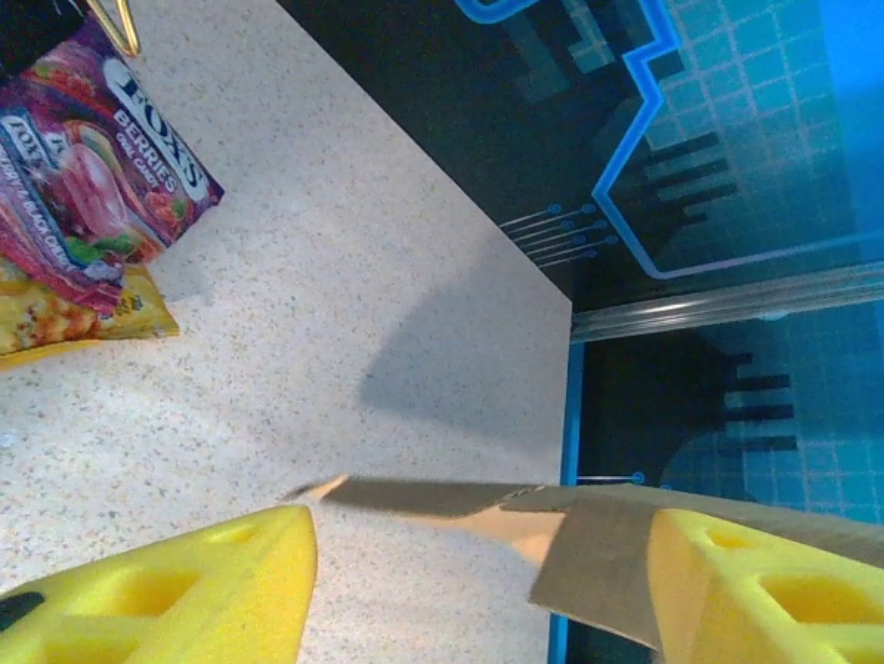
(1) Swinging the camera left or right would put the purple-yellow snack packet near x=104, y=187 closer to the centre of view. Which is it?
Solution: Left.
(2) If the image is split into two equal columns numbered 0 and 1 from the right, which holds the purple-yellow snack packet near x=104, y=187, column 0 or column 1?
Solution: Column 1.
